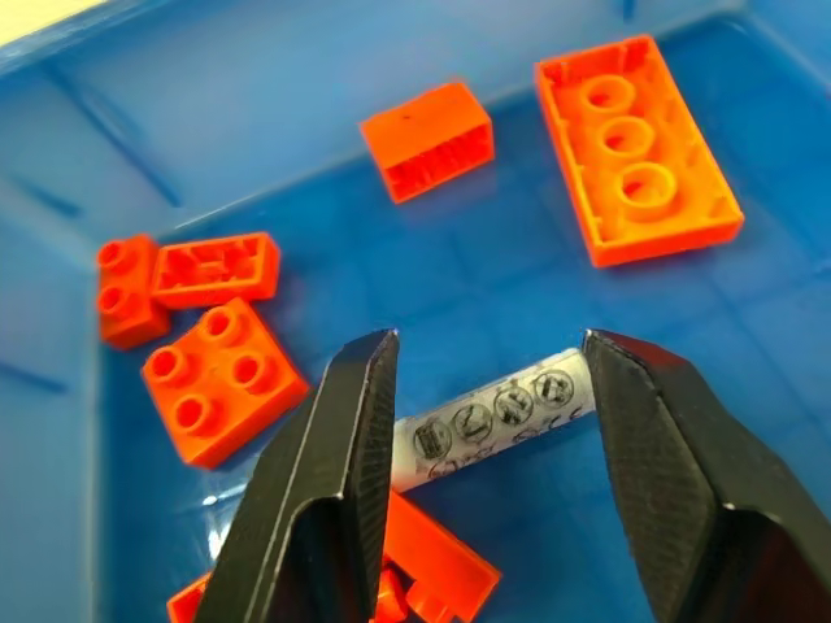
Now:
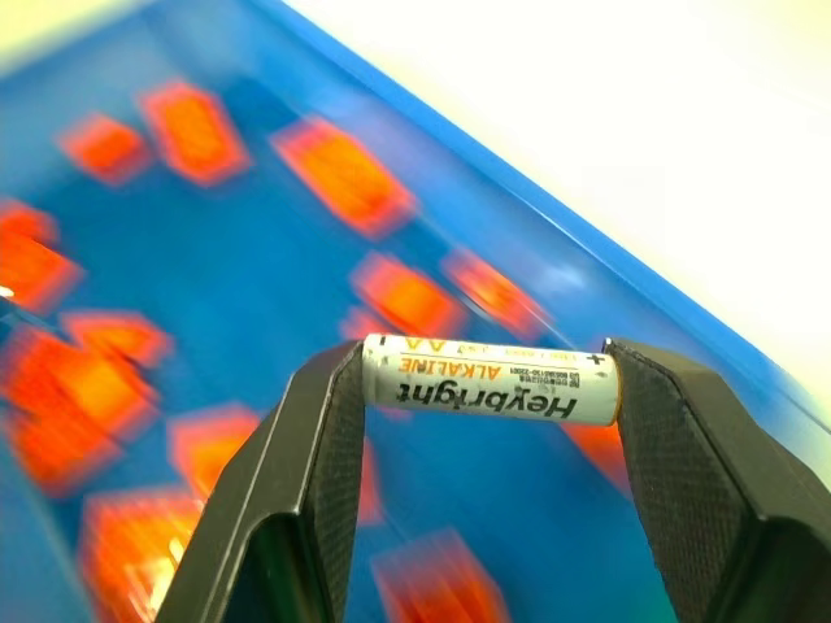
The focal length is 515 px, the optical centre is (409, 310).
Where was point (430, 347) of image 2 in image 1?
moved
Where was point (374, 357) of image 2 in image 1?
moved
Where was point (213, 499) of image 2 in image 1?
on the gripper
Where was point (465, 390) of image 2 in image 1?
moved
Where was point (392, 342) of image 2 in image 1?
moved
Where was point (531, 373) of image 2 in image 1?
moved
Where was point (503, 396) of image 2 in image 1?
moved
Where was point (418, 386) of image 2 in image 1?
moved
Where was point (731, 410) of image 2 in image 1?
on the gripper
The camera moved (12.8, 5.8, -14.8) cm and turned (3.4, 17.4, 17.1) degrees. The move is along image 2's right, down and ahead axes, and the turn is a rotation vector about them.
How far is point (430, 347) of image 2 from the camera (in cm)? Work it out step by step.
In image 1: it moved, so can't triangulate
Estimated depth ≈ 9.6 cm
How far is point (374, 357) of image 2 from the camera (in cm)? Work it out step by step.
In image 1: it moved, so can't triangulate
Estimated depth ≈ 9.5 cm
